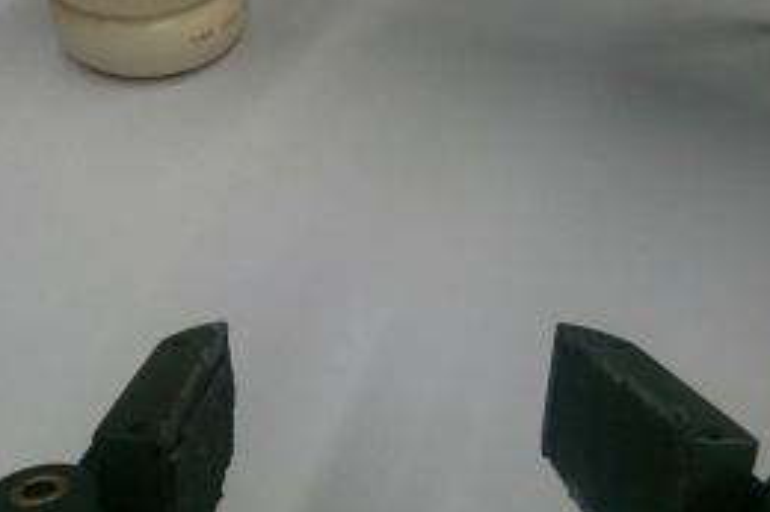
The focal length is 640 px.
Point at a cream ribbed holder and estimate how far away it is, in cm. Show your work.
Pixel: (143, 28)
Edges: (54, 26), (244, 26)
Size in the image = 244 - 54 = 190 px
Actual size ≈ 9.2 cm
Depth = focal length × actual size / size in the image = 640 × 9.2 / 190 = 31.0 cm
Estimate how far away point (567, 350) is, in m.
0.094
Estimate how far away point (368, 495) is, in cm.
20.3
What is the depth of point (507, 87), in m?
0.322
